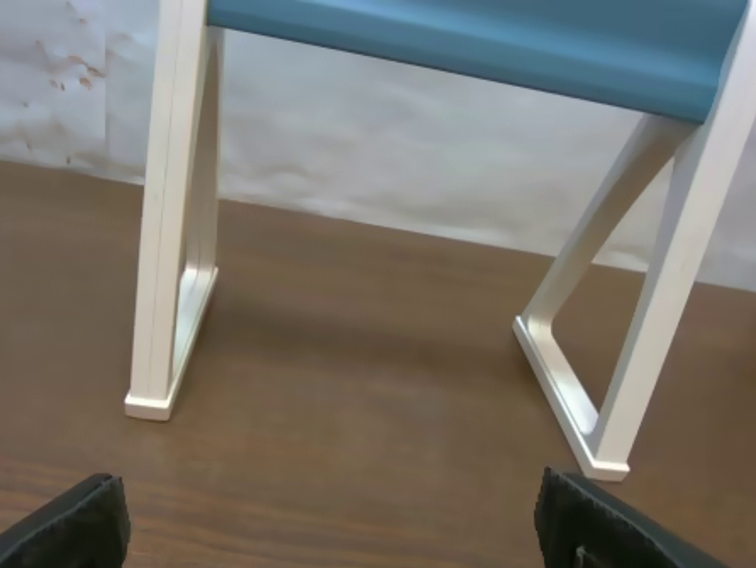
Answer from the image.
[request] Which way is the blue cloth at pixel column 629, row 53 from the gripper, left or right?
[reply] right
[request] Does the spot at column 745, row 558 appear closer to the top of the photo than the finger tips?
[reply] no
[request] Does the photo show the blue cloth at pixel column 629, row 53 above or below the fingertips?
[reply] above
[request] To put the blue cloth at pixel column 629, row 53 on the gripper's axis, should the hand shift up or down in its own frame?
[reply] up
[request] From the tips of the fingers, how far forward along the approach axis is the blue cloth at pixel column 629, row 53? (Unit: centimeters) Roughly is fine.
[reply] 24
